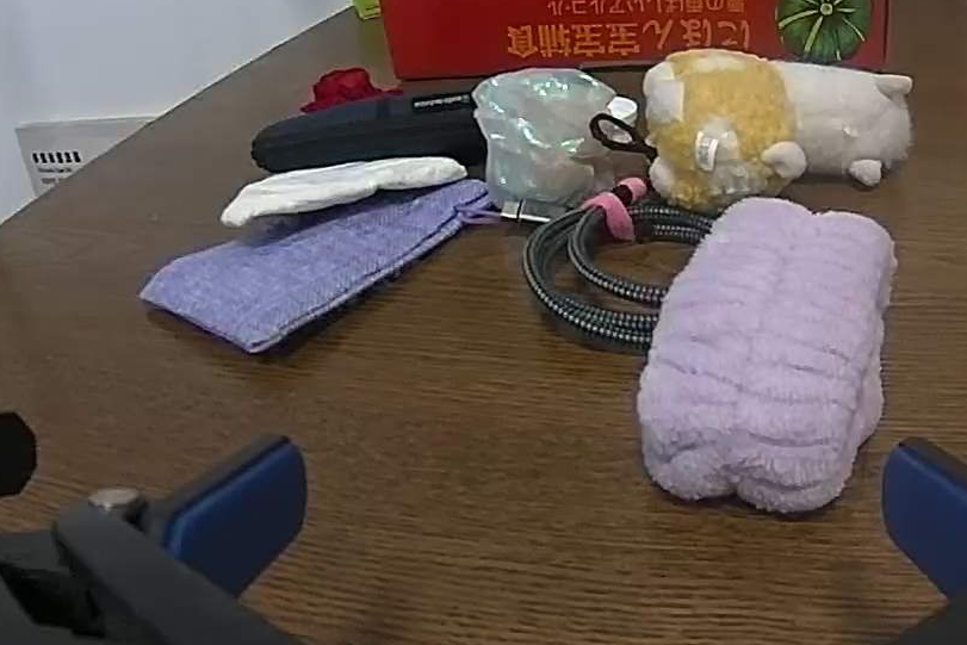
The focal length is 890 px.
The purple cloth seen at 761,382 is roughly 5.9 cm across.
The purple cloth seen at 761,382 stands 5.2 cm high.
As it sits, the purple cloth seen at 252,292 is 1.7 cm tall.
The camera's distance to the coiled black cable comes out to 32.1 cm.
